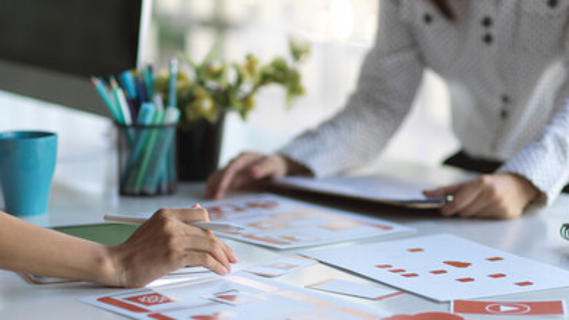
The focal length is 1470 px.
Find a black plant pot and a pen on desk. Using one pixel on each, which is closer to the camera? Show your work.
Black plant pot: pixel (199, 149), depth ≈ 209.4 cm
Pen on desk: pixel (195, 224), depth ≈ 158.2 cm
Comparison: 158.2 < 209.4
Closer to the camera: pen on desk
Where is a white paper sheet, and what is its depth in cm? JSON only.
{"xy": [448, 266], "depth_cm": 161.5}
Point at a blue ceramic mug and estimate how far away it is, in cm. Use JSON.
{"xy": [21, 168], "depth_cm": 181.4}
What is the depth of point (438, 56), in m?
2.19
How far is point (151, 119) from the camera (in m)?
1.93
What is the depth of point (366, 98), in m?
2.20
